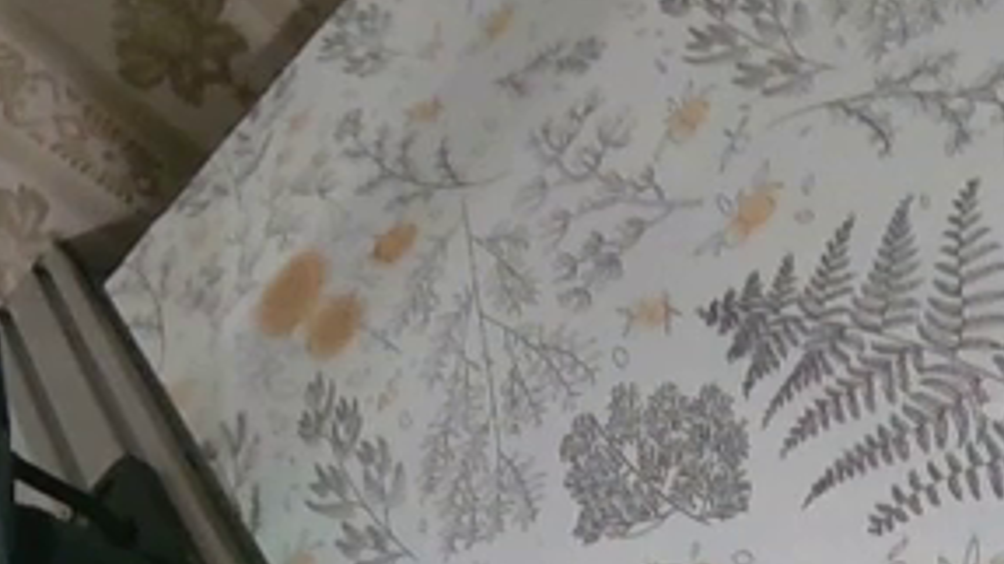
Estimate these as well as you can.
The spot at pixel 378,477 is 0 mm above the table.
